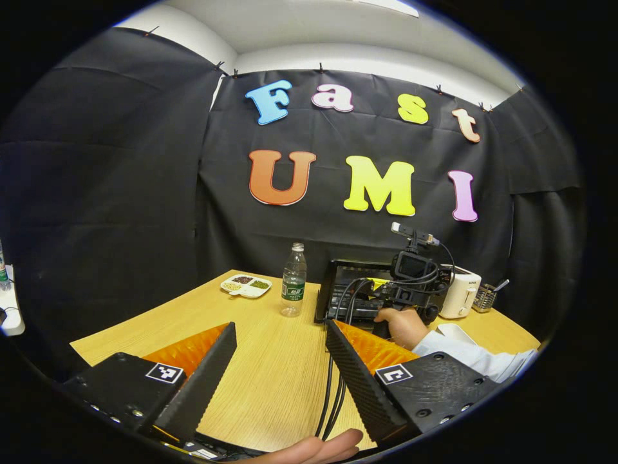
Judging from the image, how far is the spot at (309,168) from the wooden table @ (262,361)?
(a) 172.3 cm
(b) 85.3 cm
b
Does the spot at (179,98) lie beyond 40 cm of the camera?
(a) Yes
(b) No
a
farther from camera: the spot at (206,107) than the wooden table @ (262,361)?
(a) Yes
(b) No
a
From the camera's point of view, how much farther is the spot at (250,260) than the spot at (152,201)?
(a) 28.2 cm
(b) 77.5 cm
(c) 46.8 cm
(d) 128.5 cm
a
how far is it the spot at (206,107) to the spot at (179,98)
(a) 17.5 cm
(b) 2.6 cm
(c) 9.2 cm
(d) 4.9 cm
a
